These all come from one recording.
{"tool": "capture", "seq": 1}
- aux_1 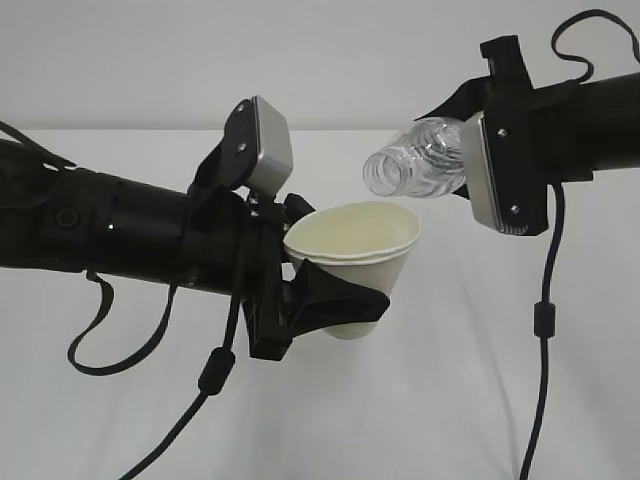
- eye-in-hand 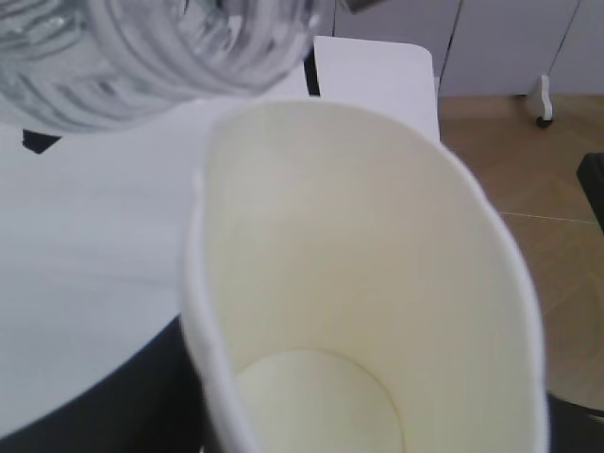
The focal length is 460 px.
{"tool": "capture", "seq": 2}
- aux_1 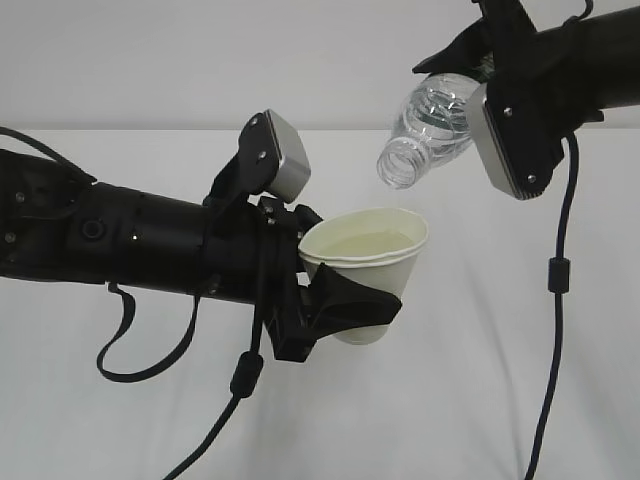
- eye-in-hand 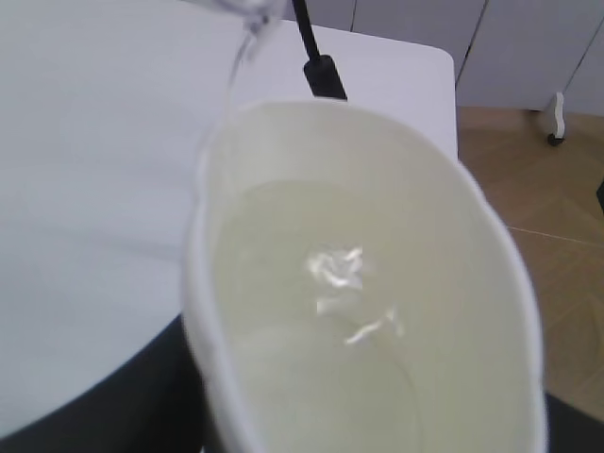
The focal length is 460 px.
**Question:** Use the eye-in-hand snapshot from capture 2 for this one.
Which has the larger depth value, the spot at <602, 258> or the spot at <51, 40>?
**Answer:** The spot at <602, 258>.

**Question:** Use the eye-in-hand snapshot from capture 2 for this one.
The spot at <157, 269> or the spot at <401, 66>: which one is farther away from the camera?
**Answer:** The spot at <401, 66>.

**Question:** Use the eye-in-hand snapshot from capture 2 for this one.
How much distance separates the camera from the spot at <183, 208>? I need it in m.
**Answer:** 0.382 metres.

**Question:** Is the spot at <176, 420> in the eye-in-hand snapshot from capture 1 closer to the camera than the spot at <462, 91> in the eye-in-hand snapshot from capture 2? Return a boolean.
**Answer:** True

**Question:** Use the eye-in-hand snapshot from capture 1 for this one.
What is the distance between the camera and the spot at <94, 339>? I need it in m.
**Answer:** 0.318 metres.

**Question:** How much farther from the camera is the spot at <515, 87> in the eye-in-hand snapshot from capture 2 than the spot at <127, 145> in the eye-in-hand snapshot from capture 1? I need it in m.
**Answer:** 1.361 metres.

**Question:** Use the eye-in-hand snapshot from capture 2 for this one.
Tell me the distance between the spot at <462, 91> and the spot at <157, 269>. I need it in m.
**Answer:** 1.754 metres.

